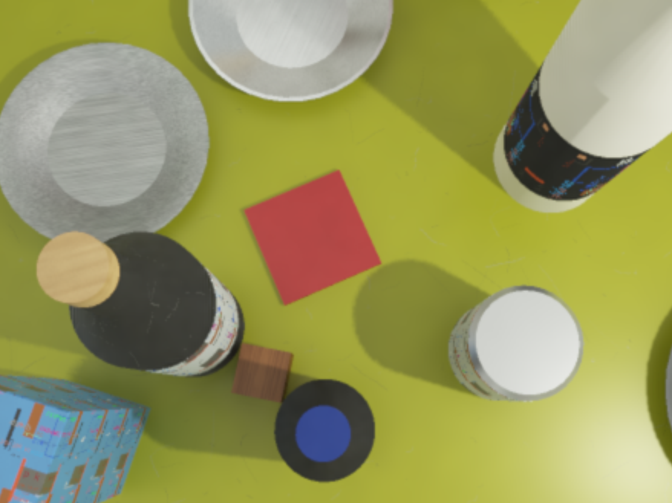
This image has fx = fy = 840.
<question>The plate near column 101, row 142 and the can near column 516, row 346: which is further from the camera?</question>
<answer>The plate.</answer>
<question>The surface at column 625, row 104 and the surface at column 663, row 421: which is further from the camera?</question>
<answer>The surface at column 663, row 421.</answer>
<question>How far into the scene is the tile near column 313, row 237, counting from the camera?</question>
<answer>65.3 cm.</answer>
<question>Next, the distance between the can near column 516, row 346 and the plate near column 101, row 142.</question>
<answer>36.1 cm.</answer>
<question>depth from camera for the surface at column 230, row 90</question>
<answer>67.9 cm.</answer>
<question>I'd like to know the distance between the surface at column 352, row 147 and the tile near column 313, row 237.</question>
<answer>8.1 cm.</answer>
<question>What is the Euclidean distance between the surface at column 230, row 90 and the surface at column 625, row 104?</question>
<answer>34.6 cm.</answer>
